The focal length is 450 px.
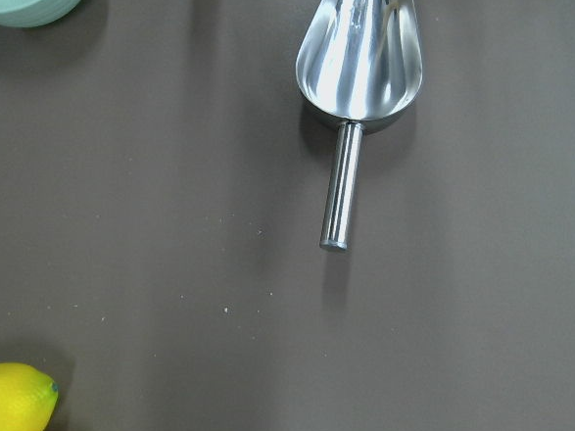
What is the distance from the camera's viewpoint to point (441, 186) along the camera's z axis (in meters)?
0.362

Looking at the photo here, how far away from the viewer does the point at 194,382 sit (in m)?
0.345

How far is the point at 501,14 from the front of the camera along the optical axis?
0.386m

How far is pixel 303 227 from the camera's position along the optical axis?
36.2 centimetres

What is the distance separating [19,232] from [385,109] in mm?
312

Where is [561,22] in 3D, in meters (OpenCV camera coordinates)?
(0.235, -0.166, 0.382)

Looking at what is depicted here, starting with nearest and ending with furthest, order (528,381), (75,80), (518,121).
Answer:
(528,381), (518,121), (75,80)

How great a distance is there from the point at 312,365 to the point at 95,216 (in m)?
0.212

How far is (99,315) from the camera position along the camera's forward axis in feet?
1.176

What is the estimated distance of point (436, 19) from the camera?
1.276 feet

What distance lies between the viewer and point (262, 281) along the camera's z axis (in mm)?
356

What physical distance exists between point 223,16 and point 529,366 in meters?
0.378

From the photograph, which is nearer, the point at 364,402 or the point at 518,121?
the point at 364,402

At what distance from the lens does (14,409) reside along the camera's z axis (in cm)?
30.1

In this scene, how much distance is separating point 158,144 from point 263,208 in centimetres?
10.6

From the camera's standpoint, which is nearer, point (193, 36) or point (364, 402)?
point (364, 402)

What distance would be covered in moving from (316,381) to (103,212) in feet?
0.713

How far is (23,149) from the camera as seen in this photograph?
15.27 inches

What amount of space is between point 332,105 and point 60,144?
0.766ft

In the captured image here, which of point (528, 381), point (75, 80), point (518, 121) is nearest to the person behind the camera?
point (528, 381)

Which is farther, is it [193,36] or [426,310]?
[193,36]

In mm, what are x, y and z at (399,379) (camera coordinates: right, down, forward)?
(83, 122, 337)

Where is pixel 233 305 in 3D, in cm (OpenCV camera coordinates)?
(-4.2, 7.0, 35.4)
